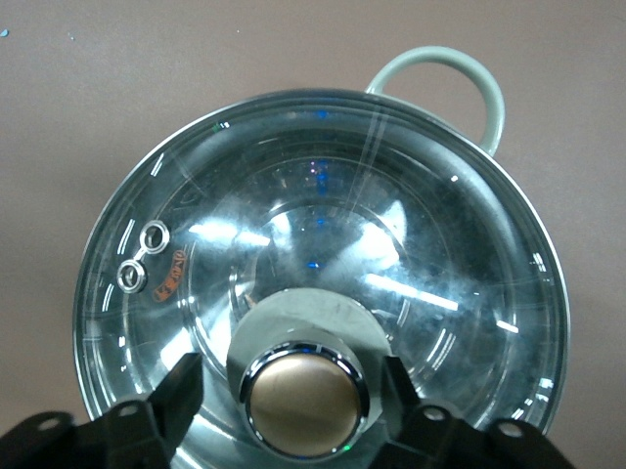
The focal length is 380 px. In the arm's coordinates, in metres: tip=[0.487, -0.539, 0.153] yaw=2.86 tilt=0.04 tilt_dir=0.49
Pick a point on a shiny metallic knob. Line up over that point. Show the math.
Shiny metallic knob: at (305, 410)
Going straight down, the gripper lands at: (292, 381)
Error right in the image ~ 0.008 m
Error up in the image ~ 0.006 m (measured parallel to the ground, though from here the point appears below the landing spot)
Image right, in the arm's axes = (cos(yaw), sin(yaw)) = (cos(2.86), sin(2.86)) = (-0.961, 0.278)
Image up, in the arm's axes = (-sin(yaw), cos(yaw)) = (-0.278, -0.961)
Move = error right * image right + error up * image up = 0.008 * (-0.961, 0.278) + 0.006 * (-0.278, -0.961) = (-0.009, -0.004) m
Goal = tip + move = (0.487, -0.539) + (-0.009, -0.004) = (0.478, -0.543) m
Length of the move = sqrt((-0.009)**2 + (-0.004)**2) = 0.010 m
Lined up before moving (within 0.02 m)? 0.010 < 0.02, so yes
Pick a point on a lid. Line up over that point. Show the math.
Lid: at (468, 295)
Going straight down, the gripper lands at: (292, 381)
Error right in the image ~ 0.090 m
Error up in the image ~ 0.026 m
Image right, in the arm's axes = (cos(yaw), sin(yaw)) = (cos(2.86), sin(2.86)) = (-0.961, 0.278)
Image up, in the arm's axes = (-sin(yaw), cos(yaw)) = (-0.278, -0.961)
Move = error right * image right + error up * image up = 0.090 * (-0.961, 0.278) + 0.026 * (-0.278, -0.961) = (-0.094, 0.000) m
Goal = tip + move = (0.487, -0.539) + (-0.094, 0.000) = (0.393, -0.539) m
Length of the move = sqrt((-0.094)**2 + 0.000**2) = 0.094 m
Lined up before moving (within 0.02 m)? 0.094 >= 0.02, so no
